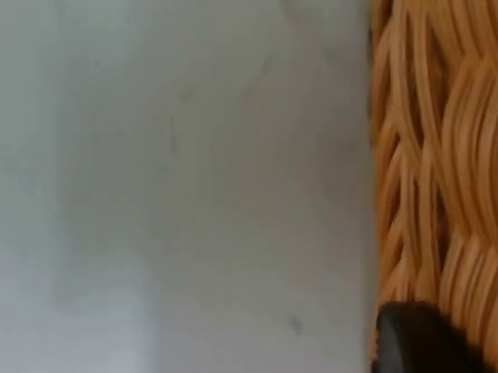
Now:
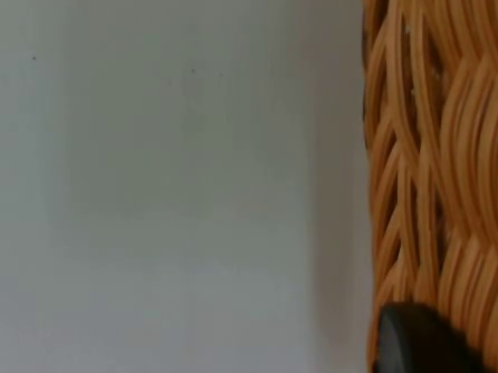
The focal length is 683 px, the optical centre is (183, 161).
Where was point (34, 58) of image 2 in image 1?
out of view
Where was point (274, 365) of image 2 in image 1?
out of view
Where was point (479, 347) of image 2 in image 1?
on the gripper
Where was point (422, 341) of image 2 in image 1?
on the gripper
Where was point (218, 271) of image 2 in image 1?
out of view
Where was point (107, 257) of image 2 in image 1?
out of view
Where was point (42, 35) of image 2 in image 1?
out of view
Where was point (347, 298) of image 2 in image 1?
out of view
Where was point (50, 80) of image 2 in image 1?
out of view
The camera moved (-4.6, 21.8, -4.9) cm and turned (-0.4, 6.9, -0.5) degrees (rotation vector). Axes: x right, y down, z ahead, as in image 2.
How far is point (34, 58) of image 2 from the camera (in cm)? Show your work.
Match in image 1: out of view, so can't triangulate
Depth ≈ 18.9 cm
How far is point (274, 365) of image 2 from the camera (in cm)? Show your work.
Match in image 1: out of view, so can't triangulate
Depth ≈ 23.4 cm
